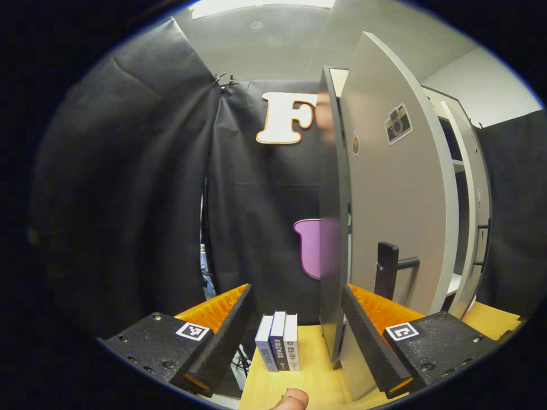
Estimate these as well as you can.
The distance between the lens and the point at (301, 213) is 26 in.
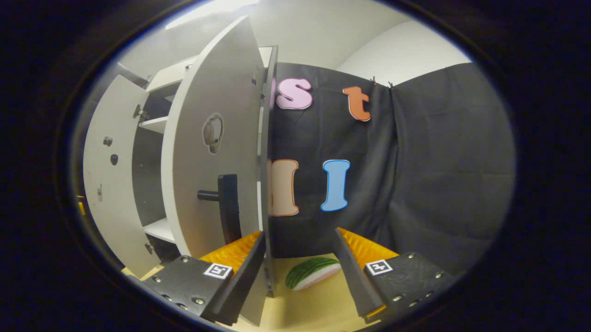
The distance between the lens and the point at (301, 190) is 30 in.
